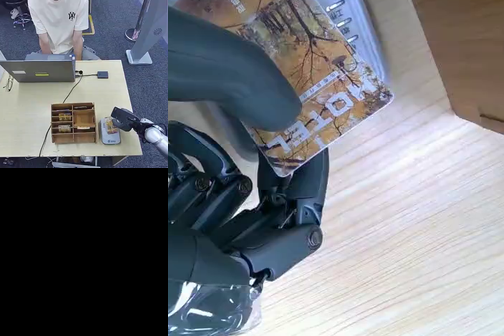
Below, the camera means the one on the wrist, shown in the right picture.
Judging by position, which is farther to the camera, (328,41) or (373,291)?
(373,291)

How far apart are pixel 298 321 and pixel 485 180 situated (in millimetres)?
171

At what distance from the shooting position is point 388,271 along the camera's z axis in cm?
24.0

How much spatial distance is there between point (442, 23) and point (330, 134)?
3.51 inches

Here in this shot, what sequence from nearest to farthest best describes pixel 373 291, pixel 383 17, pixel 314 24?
pixel 314 24
pixel 383 17
pixel 373 291

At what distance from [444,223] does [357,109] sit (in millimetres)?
146

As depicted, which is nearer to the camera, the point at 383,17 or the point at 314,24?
the point at 314,24

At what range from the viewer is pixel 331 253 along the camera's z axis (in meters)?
0.219

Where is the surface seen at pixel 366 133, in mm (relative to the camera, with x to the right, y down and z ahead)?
(18, -21, 193)

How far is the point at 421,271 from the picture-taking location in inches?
9.80

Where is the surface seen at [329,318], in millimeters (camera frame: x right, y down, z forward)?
(-6, 118, 243)

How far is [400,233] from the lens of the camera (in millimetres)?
229

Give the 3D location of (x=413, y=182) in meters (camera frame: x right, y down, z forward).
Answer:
(0.050, 0.010, 0.215)

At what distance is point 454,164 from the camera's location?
0.218 m

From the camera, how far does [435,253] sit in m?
0.246

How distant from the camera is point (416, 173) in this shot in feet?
0.698

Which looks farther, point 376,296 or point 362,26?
point 376,296

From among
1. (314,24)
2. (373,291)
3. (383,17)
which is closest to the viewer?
(314,24)

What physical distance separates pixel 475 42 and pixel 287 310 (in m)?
0.207

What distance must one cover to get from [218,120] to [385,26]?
0.347 feet

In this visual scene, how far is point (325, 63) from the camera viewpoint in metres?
0.121

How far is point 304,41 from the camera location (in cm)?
12.0

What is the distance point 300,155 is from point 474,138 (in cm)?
13.9
